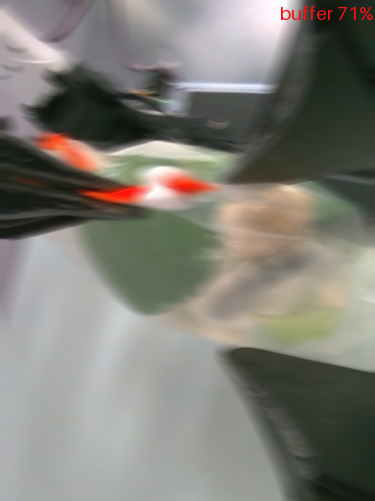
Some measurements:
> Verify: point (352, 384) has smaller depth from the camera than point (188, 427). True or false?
True.
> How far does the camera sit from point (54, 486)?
Roughly 49.9 centimetres.
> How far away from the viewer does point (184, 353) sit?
Roughly 40.0 centimetres.
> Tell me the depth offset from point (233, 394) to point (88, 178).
Roughly -21.9 centimetres.
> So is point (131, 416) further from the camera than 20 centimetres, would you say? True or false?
True.
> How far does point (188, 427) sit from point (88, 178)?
Roughly 34.0 centimetres.
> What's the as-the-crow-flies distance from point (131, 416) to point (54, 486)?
Roughly 21.0 centimetres.
